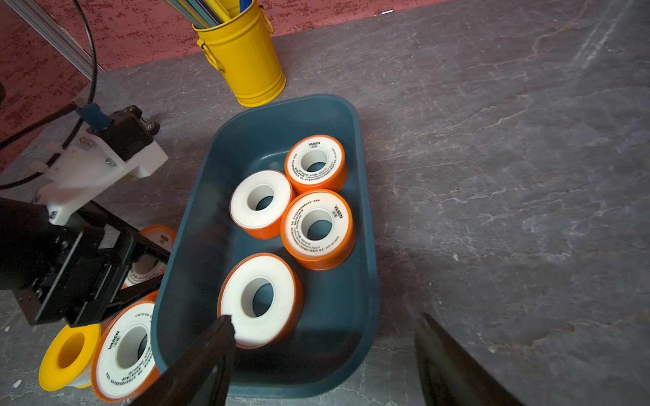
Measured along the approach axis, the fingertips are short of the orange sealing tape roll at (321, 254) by 9.6 cm.
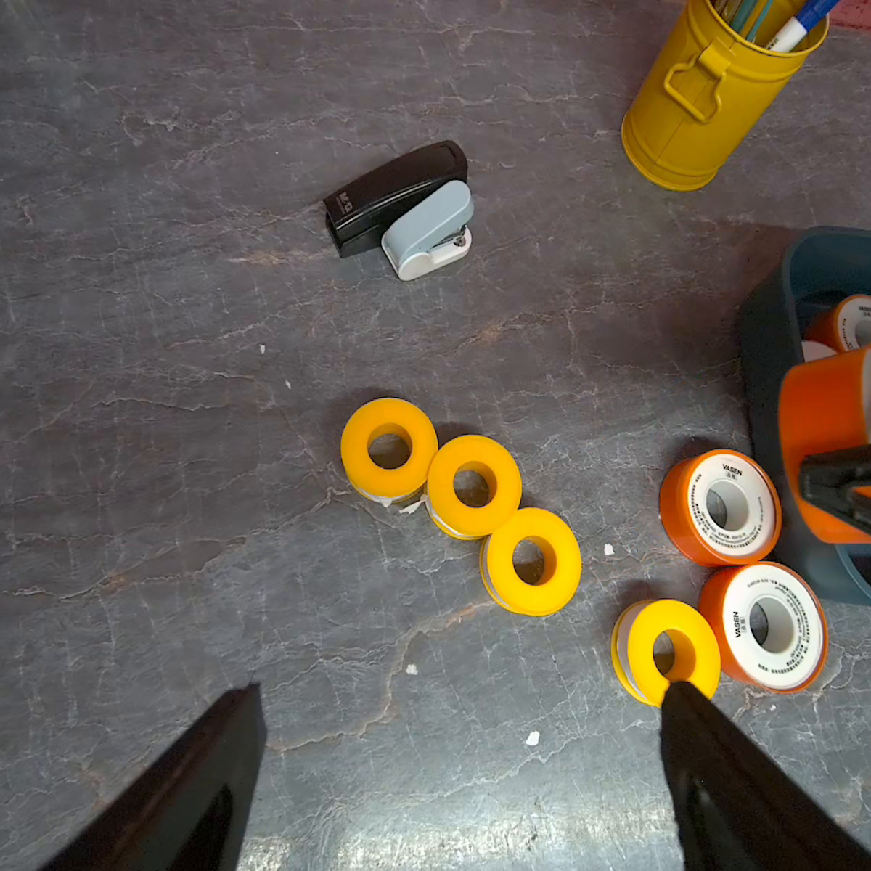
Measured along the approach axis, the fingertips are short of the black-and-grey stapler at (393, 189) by 29.4 cm.
